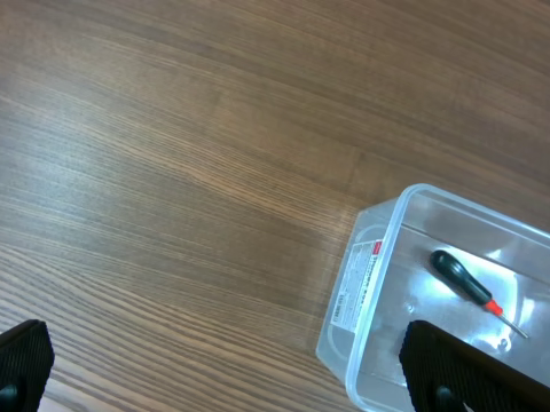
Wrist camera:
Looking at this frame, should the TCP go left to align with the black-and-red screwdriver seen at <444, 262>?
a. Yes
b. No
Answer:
b
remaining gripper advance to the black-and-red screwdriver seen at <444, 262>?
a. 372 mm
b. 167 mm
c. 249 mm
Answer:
c
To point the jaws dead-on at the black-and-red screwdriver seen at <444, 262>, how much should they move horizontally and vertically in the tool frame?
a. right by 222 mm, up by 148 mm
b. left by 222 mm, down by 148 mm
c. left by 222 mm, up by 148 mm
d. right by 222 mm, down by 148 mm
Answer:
d
